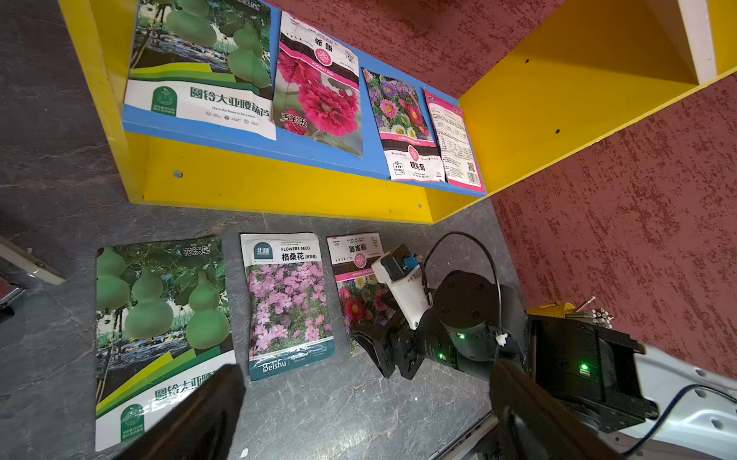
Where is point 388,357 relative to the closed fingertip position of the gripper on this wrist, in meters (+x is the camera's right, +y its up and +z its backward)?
(0.028, -0.102, -0.230)

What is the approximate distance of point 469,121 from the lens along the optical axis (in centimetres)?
50.4

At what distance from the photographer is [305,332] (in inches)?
13.66

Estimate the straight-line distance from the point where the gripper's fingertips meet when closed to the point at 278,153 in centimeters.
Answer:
22.2

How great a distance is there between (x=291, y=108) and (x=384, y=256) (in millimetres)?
190

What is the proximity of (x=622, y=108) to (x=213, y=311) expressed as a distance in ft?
1.801

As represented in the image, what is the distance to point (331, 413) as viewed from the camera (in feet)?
1.116

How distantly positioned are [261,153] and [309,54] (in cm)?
15.1

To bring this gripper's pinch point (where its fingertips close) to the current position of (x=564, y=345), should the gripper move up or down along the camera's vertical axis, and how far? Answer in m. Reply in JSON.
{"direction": "down", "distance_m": 0.052}

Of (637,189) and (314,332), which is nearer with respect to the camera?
(314,332)

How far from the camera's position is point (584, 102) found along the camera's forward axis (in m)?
0.354

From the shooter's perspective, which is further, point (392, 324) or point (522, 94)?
point (522, 94)

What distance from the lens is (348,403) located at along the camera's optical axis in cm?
35.7

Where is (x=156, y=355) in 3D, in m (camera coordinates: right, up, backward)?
(-0.214, -0.122, -0.263)

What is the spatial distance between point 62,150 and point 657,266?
39.06 inches

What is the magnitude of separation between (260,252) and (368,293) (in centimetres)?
18.1

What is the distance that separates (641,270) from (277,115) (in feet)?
2.558

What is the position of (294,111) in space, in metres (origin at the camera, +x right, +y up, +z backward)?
(-0.077, 0.117, -0.278)

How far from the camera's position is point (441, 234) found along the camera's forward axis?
0.588 metres

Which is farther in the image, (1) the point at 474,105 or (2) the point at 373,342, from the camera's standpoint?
(1) the point at 474,105

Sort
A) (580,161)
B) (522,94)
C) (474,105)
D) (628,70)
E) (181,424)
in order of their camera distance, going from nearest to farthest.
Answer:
(181,424), (628,70), (522,94), (474,105), (580,161)

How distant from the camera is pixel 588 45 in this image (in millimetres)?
352

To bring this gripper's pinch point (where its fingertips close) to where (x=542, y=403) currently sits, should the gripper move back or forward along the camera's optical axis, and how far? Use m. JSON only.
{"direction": "back", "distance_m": 0.024}

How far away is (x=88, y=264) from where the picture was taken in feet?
0.856

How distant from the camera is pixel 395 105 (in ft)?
1.290

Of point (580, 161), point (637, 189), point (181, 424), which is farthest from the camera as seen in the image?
point (580, 161)

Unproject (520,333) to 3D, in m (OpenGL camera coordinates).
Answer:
(0.136, -0.087, -0.227)
